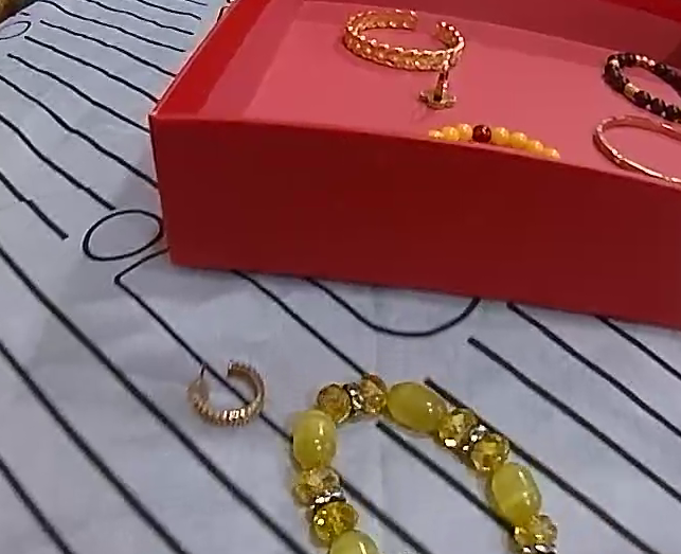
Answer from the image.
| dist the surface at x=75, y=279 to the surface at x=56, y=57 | 18 cm |
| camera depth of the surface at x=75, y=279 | 18 cm |
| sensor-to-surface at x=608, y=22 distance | 34 cm |
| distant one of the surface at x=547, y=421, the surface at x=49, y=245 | The surface at x=49, y=245 |
